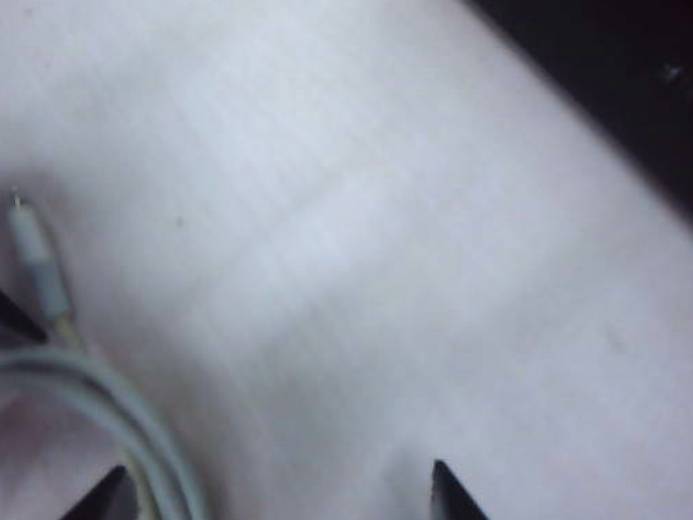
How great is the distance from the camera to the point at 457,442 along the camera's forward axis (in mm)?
130

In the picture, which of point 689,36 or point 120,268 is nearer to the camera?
point 689,36

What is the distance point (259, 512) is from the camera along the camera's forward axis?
0.133 meters

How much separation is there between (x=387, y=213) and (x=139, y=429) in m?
0.073

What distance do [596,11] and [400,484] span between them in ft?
0.326

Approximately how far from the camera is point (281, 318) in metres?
0.140

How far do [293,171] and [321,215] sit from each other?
0.50 inches

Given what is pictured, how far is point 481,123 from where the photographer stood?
141mm

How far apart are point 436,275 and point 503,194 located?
0.92 inches

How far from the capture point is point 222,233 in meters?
0.146

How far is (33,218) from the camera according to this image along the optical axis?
0.153 m

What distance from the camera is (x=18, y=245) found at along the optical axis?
153 millimetres

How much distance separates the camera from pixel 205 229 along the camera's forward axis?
14.7cm

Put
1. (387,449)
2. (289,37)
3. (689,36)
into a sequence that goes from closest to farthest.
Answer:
1. (689,36)
2. (387,449)
3. (289,37)

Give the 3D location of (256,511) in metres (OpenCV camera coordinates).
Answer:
(-0.019, 0.052, 0.134)

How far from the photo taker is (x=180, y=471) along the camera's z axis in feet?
0.449

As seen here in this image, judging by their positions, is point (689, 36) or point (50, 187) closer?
point (689, 36)

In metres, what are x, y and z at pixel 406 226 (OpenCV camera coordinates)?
(0.013, -0.008, 0.140)

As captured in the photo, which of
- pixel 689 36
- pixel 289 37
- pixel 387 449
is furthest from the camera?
pixel 289 37

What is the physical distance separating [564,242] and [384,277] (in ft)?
0.129

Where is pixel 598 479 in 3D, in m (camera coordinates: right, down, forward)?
(0.049, 0.043, 0.125)

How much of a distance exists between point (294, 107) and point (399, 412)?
0.074m

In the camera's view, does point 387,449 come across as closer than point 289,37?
Yes
